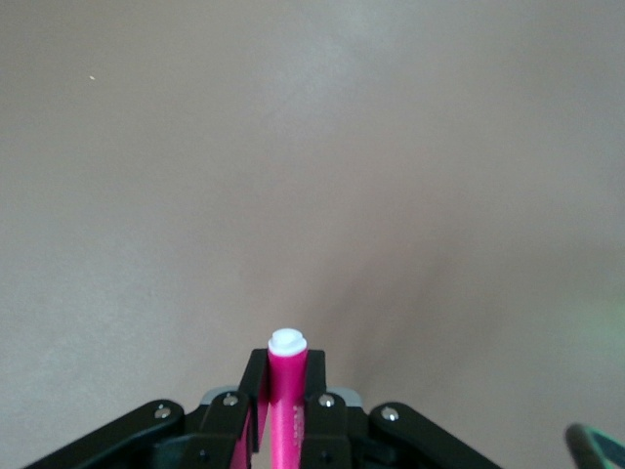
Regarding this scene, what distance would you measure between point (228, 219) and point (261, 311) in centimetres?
9.3

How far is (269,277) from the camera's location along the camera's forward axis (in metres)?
0.360

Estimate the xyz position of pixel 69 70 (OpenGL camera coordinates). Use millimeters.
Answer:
(-235, 159, -359)

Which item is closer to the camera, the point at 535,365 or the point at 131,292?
the point at 131,292

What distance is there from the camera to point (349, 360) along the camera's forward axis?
360 millimetres

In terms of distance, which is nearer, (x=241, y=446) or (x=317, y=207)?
(x=241, y=446)

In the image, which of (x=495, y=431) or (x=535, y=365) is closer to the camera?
(x=495, y=431)

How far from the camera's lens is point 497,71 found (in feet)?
1.565

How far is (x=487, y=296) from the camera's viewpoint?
407mm

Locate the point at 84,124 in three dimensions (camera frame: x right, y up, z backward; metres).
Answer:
(-0.216, 0.105, -0.352)

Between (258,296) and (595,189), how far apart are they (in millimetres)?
439

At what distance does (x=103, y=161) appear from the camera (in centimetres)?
34.8

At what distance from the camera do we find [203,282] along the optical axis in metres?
0.345

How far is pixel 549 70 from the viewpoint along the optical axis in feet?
1.631

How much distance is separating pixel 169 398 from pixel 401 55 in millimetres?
440

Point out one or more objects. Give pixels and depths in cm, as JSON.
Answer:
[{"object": "magenta pen", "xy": [287, 401], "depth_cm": 14.4}]

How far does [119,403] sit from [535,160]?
51.3cm

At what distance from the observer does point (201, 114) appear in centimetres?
37.9
